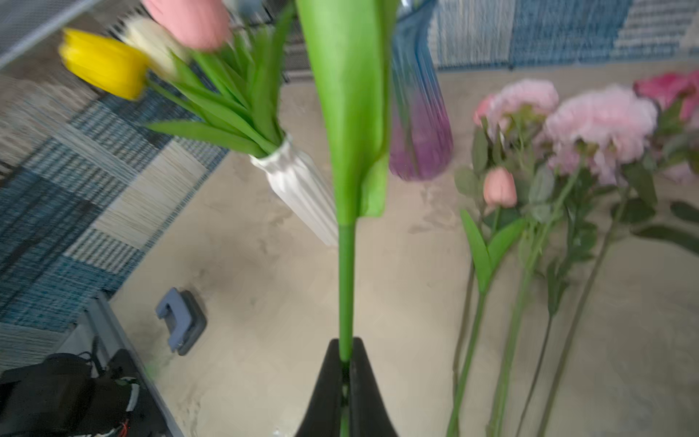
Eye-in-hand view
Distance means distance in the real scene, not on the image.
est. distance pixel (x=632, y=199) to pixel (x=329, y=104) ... 14.1 inches
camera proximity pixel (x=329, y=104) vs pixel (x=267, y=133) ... Pixel (x=329, y=104)
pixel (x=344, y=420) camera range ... 3.0 inches
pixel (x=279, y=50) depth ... 8.6 inches
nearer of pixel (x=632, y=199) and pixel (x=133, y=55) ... Pixel (x=133, y=55)
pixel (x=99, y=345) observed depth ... 19.0 inches
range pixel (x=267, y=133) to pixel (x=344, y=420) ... 8.6 inches
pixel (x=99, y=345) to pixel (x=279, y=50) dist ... 24.7 inches
